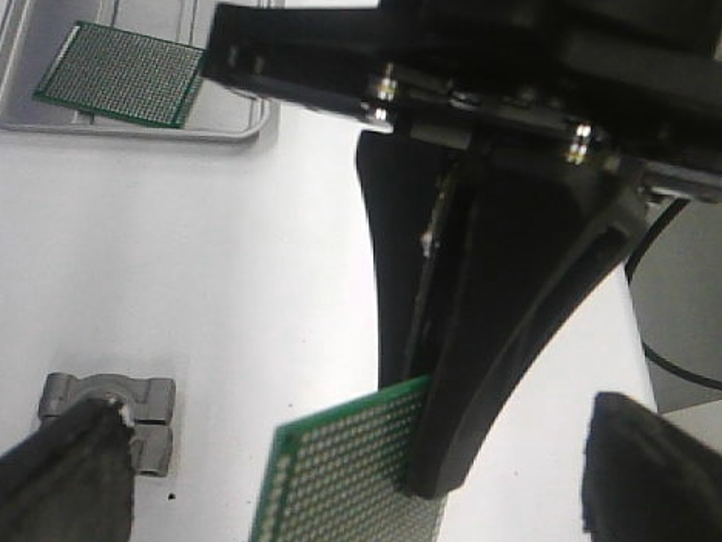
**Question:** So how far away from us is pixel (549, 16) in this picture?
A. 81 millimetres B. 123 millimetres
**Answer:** B.

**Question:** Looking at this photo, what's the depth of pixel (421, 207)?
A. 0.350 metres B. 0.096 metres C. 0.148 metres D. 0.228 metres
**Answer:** C.

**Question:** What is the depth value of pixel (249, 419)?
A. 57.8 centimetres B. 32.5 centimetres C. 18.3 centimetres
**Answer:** B.

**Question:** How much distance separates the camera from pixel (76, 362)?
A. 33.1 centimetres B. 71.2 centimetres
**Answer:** A.

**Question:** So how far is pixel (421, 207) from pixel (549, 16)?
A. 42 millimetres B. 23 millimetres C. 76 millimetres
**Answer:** A.

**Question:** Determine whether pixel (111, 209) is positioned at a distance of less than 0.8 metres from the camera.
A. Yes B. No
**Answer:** A.

